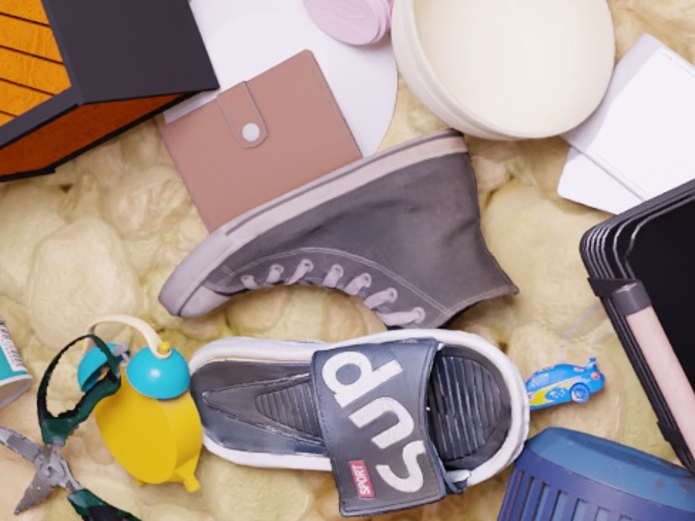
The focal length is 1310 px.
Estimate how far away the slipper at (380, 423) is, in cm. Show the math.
Edge pixels: (201, 430), (529, 415)
True span across the line of sight: about 20.7 cm
Span in pixels = sqrt((529 - 201)^2 + (430 - 415)^2) = 328 px
Distance = focal length * true span / span in pixels = 1310 * 20.7 / 328 = 82.7 cm
